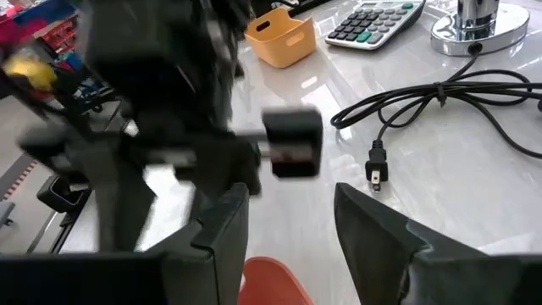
Check the distance from my fingertips to the power plug @ (376, 166). Use mm.
160 mm

